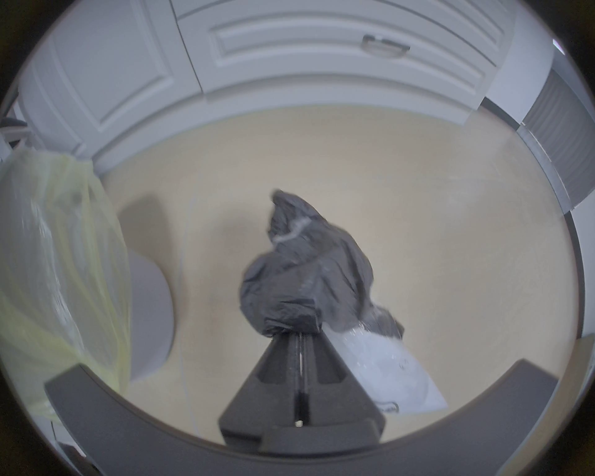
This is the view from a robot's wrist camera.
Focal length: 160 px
[request] i need the depth for the point at (374, 164)
I need it in centimetres. Tell me briefly.
[reply] I'd estimate 24.4 centimetres.
[request] Less than 56 centimetres from the camera: is that where the point at (363, 140) is?
[reply] yep
[request] From this vantage point, how far off is the point at (258, 248) (centimetres)? Tell me briefly.
[reply] It's about 20.4 centimetres away.
